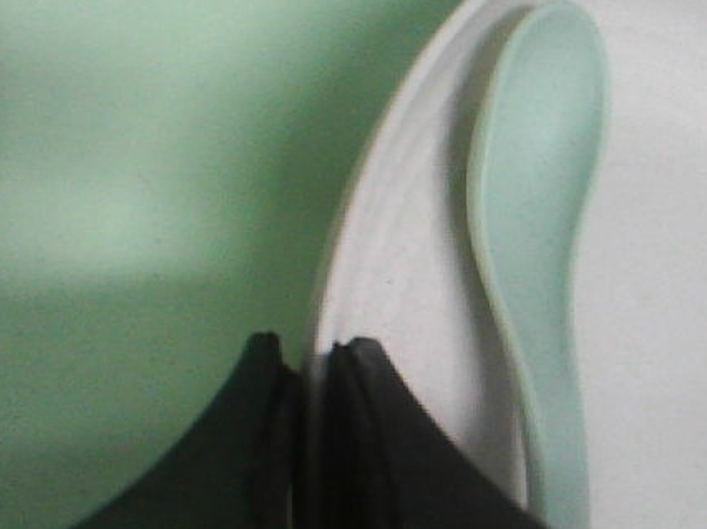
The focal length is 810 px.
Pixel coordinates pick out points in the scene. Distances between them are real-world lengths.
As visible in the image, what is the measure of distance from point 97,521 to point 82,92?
105mm

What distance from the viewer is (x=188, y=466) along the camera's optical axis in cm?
8.3

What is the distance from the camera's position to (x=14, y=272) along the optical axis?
0.14 metres

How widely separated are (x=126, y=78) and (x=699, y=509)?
6.55 inches

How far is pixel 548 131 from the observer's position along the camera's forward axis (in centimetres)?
17.7

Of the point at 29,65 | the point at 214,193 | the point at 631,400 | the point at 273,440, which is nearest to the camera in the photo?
the point at 273,440

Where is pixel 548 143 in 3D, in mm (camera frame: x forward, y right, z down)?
(177, 42, -26)

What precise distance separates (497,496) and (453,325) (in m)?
0.09

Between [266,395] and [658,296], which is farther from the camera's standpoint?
[658,296]

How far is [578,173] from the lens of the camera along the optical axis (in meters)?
0.18

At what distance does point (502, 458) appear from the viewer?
0.17 meters

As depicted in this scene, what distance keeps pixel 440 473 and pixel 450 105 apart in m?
0.10

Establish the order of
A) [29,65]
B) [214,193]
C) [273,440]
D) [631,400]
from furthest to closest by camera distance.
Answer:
[631,400] → [214,193] → [29,65] → [273,440]

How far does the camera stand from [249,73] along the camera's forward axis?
17.9cm

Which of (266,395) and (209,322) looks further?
(209,322)

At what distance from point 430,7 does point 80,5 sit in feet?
0.32

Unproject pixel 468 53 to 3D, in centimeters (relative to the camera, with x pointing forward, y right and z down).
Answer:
(16.2, 2.3, -4.2)

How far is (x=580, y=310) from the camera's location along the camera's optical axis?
7.49 inches

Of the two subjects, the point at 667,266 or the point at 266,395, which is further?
the point at 667,266

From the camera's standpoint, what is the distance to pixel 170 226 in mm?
163

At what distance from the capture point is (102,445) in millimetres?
150

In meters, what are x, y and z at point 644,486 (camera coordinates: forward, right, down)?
(0.196, 0.067, 0.051)

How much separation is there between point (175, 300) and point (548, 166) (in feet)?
0.28
